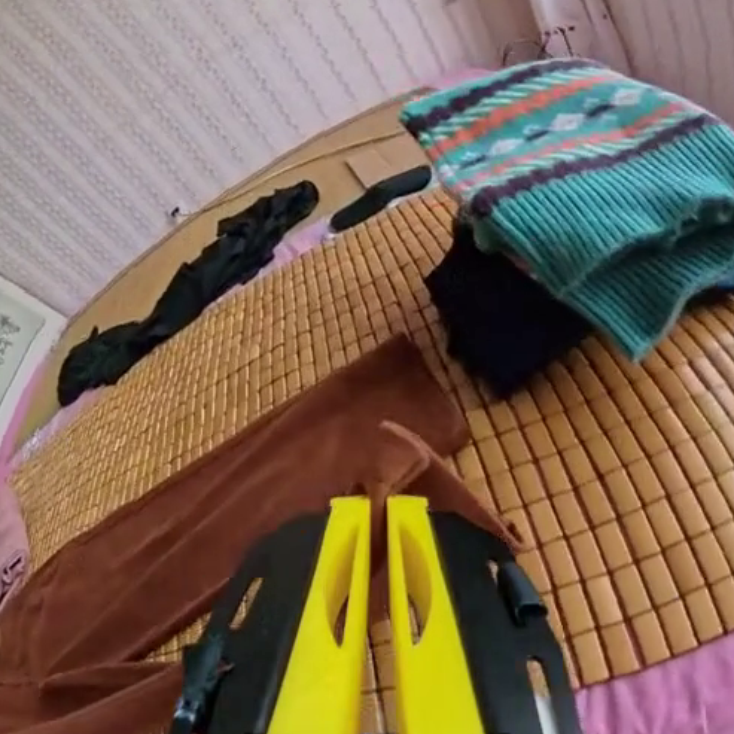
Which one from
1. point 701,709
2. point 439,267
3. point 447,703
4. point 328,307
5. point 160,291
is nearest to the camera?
point 447,703

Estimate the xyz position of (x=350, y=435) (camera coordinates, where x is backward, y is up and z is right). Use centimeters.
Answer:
(-46.4, -7.5, -1.9)

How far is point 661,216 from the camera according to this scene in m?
0.27

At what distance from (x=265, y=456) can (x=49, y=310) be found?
205.1 centimetres

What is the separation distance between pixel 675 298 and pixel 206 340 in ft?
2.58

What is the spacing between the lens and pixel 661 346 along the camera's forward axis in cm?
36.9

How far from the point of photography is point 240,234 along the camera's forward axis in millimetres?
1026

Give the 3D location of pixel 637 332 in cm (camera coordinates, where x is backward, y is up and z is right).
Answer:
(-30.7, 4.1, 21.9)

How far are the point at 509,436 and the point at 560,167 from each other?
9.83 inches

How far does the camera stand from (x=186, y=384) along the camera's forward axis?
2.484ft

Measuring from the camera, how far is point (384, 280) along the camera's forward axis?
65.9 cm

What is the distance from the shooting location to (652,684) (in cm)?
19.1

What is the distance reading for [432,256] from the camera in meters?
0.65

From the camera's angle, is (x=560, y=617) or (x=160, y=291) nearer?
(x=560, y=617)

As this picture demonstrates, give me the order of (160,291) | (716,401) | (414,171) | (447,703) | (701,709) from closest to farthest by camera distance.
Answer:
(447,703)
(701,709)
(716,401)
(414,171)
(160,291)

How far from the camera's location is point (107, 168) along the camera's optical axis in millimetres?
1560

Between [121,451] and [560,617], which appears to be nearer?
[560,617]

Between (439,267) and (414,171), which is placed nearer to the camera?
(439,267)

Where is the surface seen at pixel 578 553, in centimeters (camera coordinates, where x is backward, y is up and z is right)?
(-28.1, -13.8, 17.0)

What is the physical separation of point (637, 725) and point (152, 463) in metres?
0.74

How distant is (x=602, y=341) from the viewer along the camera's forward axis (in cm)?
40.3

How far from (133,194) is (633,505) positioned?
2.05 metres

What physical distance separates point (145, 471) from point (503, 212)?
65.9 centimetres
